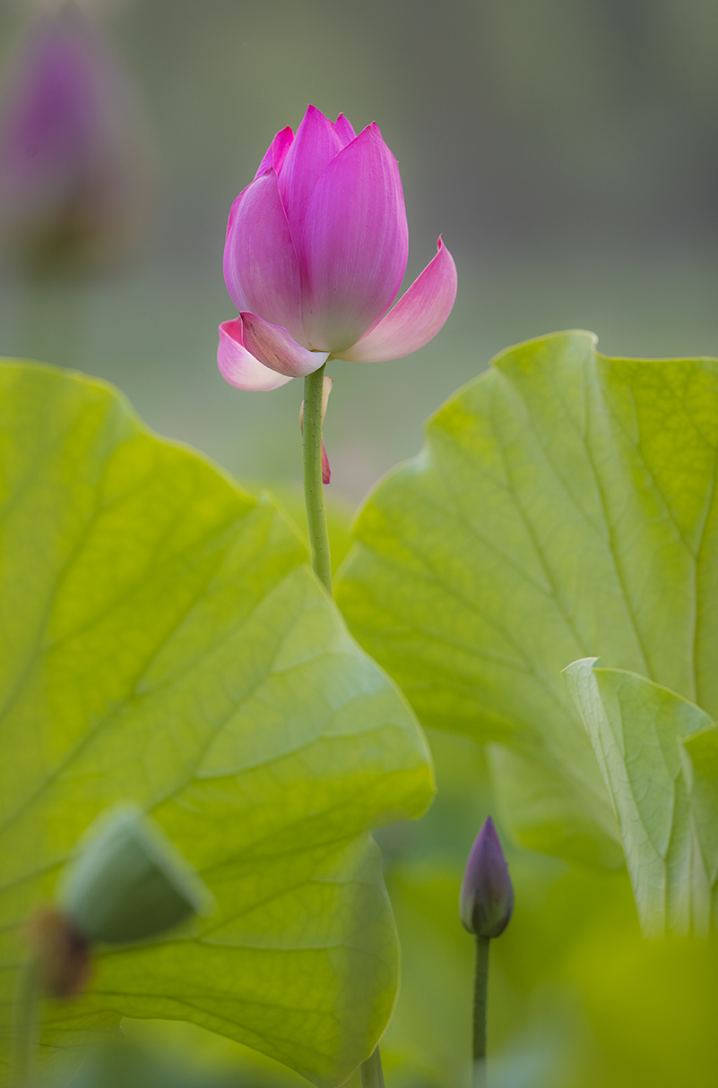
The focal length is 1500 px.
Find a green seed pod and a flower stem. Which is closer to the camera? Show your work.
Green seed pod: pixel (129, 881), depth ≈ 54.0 cm
Flower stem: pixel (314, 484), depth ≈ 75.1 cm
Compare the depths: 54.0 < 75.1
Answer: green seed pod
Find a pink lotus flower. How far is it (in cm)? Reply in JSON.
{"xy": [324, 260], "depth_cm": 72.7}
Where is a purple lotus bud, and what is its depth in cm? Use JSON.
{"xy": [486, 886], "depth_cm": 80.6}
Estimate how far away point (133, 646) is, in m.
0.685
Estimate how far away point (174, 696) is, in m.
0.688
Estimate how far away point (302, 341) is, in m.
0.759
